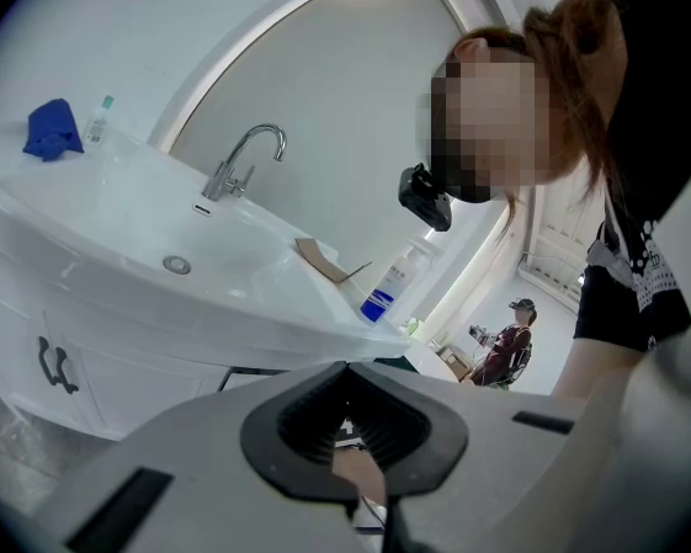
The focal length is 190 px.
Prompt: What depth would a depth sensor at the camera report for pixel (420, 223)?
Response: Around 1286 mm.

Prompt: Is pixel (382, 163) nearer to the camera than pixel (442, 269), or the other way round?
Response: Pixel (382, 163).

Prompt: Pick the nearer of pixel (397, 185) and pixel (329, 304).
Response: Pixel (329, 304).

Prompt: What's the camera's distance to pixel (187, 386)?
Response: Around 237 mm.

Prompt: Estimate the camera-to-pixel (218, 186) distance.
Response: Around 424 mm.

